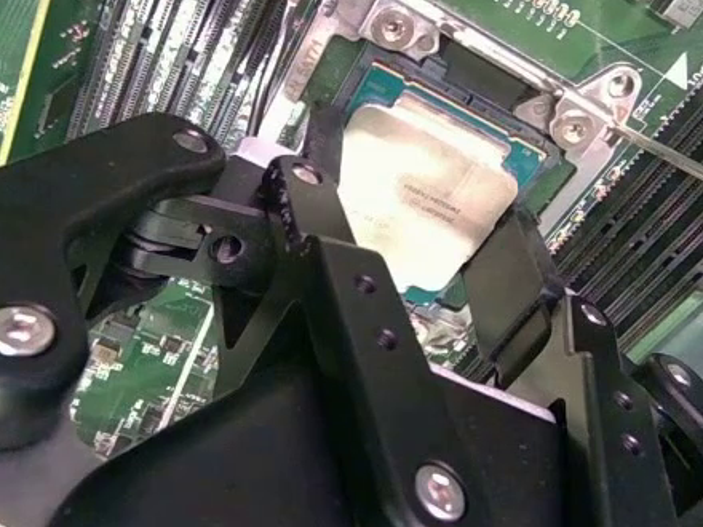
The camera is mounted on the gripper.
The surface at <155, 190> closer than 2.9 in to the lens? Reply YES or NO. NO.
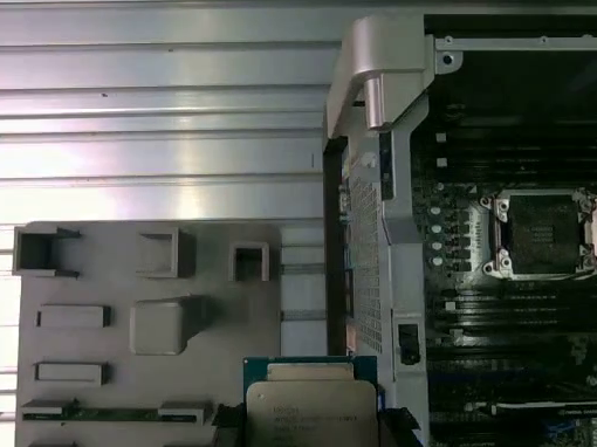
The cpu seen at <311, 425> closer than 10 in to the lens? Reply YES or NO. YES.
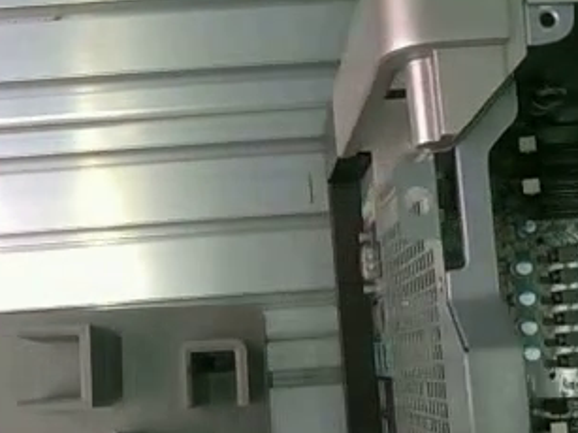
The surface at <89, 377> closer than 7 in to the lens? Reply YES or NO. NO.
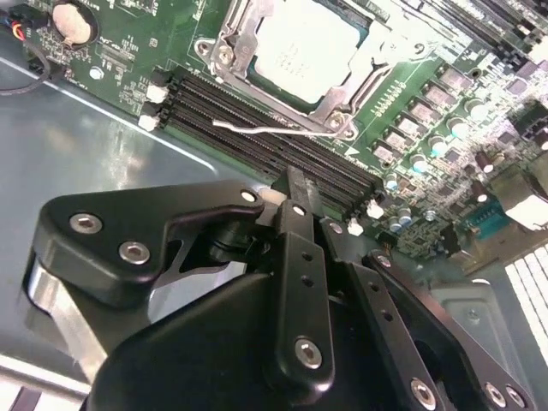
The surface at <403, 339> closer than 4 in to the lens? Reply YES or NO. YES.
